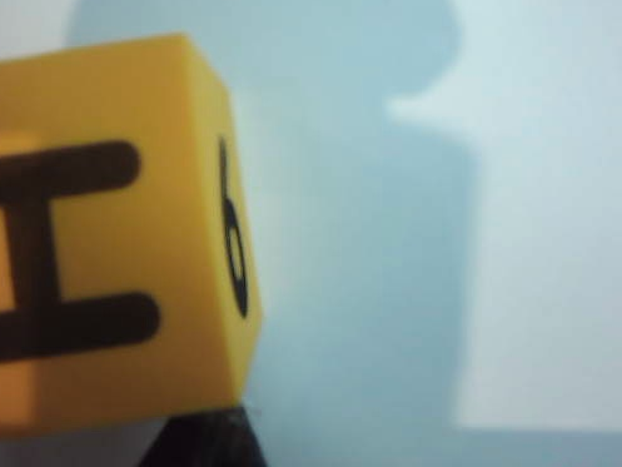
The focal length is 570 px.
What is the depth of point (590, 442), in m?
0.117
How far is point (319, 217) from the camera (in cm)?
12.1
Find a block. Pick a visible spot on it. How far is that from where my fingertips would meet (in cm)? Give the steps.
Where the fingertips would meet: pixel (215, 386), depth ~ 9.6 cm
Block: pixel (59, 269), depth ~ 7.6 cm
Ahead = object depth - fingertip depth = 7.6 - 9.6 = -2.0 cm
Right of the fingertips ~ -1.9 cm
Down from the fingertips ~ -2.3 cm
Straight-line distance = sqrt(ahead**2 + right**2 + down**2) = sqrt((-2.0)**2 + (-1.9)**2 + (-2.3)**2) = 3.6 cm
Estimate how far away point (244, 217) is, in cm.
11.6
